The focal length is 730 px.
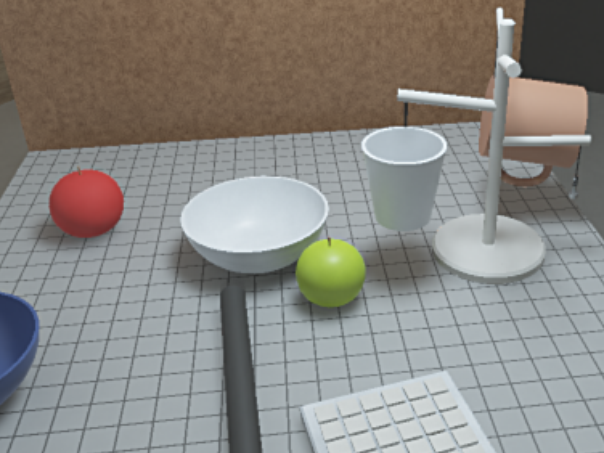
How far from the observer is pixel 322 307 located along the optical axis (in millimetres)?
731

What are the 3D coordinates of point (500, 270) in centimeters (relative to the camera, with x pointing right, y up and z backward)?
(20.4, -4.5, -73.9)

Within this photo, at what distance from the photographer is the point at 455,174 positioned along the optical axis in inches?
37.30

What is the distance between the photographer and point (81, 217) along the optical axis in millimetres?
824

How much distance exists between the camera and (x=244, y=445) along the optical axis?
1.831ft

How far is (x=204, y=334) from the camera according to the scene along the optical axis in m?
0.708

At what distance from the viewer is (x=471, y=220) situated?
823 mm

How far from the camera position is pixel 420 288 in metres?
0.746

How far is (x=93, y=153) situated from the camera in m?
1.058

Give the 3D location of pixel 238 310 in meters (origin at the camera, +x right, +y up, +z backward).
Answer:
(-0.058, -0.078, -0.696)

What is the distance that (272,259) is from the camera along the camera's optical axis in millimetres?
736
